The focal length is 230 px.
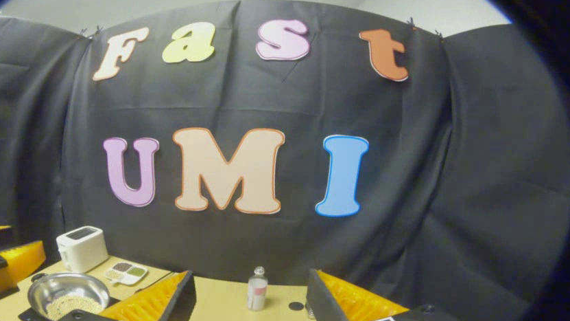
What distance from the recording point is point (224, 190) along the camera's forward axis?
2.427 feet

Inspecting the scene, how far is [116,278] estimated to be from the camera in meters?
0.532

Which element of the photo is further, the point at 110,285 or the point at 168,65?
the point at 168,65

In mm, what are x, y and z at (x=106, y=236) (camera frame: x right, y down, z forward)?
(-802, 379, 694)

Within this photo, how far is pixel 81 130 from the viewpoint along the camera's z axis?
0.649 m

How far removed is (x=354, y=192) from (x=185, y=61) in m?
0.843

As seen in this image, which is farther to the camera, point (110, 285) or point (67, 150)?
point (67, 150)

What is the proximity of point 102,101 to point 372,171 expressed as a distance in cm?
114.2

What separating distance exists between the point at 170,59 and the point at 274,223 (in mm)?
838

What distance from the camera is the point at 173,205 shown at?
2.433 ft

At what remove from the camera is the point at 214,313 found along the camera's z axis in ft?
1.657

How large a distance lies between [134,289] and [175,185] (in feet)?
1.601

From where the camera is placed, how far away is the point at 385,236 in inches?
29.69

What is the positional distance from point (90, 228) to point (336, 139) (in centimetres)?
112.4

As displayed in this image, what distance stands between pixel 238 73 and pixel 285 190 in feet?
1.655

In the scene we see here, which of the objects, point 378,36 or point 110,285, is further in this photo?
point 378,36

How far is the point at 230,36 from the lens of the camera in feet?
2.322

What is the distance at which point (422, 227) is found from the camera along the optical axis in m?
0.723

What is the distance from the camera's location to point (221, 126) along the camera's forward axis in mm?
735

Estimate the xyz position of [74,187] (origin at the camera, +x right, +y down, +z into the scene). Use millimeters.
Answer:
(-956, 112, 651)

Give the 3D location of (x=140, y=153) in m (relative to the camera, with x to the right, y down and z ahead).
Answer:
(-0.554, -0.044, 0.721)
